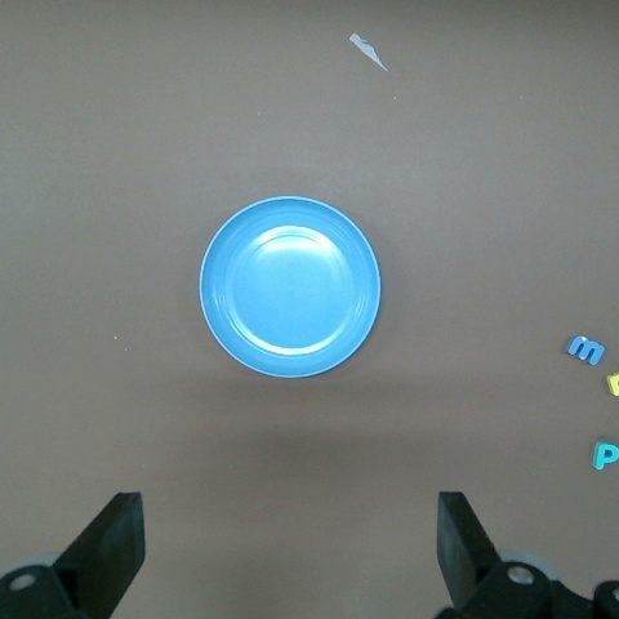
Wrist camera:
How much reach is still needed along the approach axis to get level with the blue plate at 289,276? Use m. -> Looks like 0.405 m.
What is the vertical displacement of the blue plate at 289,276 from the gripper axis in the gripper frame? Use m. -> I'd say 0.070 m up.
Is the blue plate at 289,276 further left than the gripper is? Return a boolean. -> True
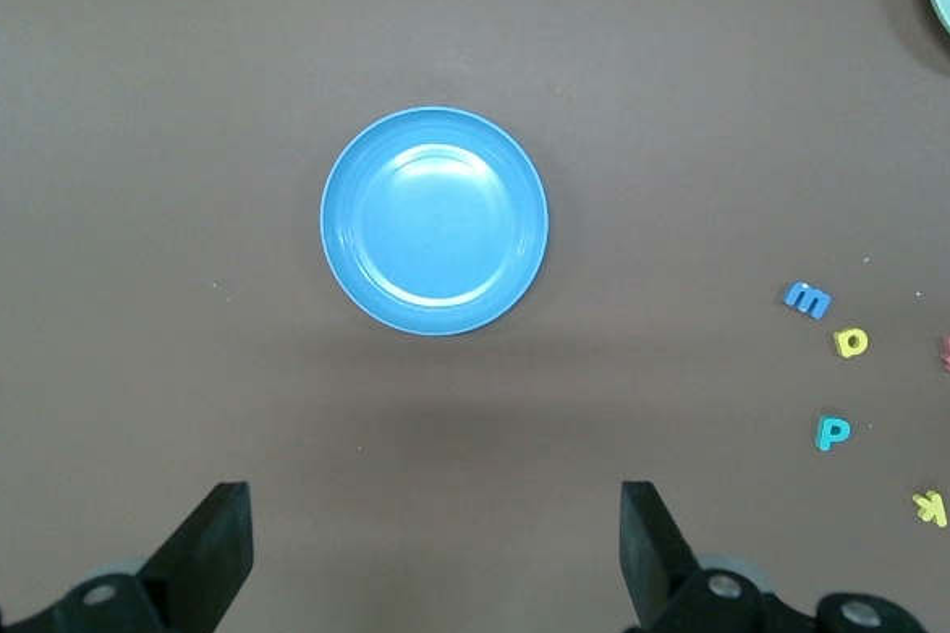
How much reach is still needed along the approach axis to get level with the blue plate at 434,208? Use m. -> Looks like 0.403 m.
What is the vertical displacement of the blue plate at 434,208 from the gripper axis in the gripper frame? Use m. -> I'd say 0.073 m up.
Is the blue plate at 434,208 further left than the gripper is? Return a boolean. -> True
